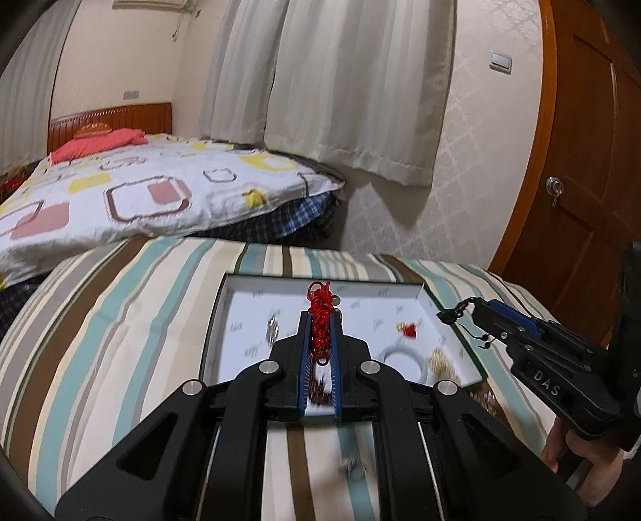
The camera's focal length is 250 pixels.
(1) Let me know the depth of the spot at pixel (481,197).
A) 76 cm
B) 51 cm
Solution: A
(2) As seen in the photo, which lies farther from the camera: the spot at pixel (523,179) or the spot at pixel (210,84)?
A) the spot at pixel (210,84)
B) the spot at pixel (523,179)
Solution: A
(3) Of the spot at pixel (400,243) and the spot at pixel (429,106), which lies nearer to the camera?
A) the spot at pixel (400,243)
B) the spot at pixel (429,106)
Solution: B
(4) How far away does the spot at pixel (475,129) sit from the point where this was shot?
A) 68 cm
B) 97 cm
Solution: A
